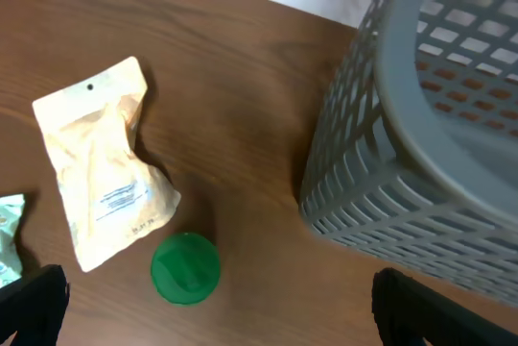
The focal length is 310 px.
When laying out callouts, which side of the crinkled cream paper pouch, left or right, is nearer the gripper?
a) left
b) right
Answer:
b
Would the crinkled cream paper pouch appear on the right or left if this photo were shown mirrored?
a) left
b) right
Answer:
b
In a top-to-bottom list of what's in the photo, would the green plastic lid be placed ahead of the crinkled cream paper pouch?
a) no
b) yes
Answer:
a
